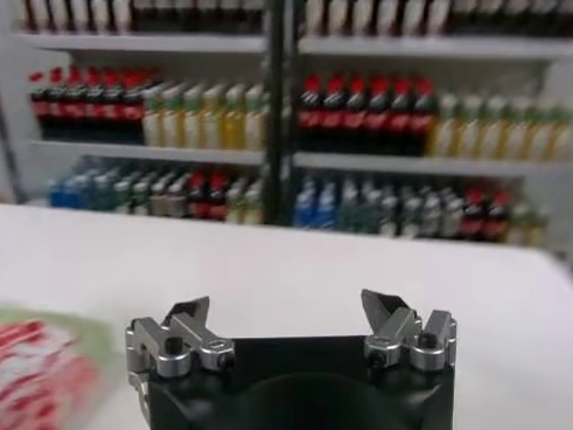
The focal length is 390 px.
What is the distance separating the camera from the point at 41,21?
1.277m

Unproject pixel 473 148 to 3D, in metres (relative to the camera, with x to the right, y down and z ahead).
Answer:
(0.597, -0.211, 1.250)

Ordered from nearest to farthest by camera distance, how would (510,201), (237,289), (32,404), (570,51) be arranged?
(32,404) < (237,289) < (570,51) < (510,201)

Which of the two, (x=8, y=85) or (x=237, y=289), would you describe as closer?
(x=237, y=289)

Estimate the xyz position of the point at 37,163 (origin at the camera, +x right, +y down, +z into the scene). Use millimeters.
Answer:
(-1001, -209, 1527)

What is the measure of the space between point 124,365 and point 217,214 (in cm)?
107.1

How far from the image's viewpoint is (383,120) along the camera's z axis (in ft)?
4.116

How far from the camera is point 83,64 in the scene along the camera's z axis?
159.9cm

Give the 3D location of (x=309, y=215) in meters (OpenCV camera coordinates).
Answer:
(0.081, 0.002, 1.370)

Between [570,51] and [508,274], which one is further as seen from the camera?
[570,51]

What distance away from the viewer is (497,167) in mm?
1229

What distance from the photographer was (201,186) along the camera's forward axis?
4.638ft

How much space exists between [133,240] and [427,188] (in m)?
1.146

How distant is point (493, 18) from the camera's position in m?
1.149

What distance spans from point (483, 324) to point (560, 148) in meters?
1.055

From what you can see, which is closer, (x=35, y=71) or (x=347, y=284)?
(x=347, y=284)

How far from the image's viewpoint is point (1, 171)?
86.81 inches

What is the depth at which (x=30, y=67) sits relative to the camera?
143.1 centimetres

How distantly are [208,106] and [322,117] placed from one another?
387 mm

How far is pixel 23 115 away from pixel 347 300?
153.5cm

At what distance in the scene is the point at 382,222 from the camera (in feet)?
4.445

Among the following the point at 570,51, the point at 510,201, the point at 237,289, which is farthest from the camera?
the point at 510,201

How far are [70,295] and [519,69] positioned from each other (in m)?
1.640
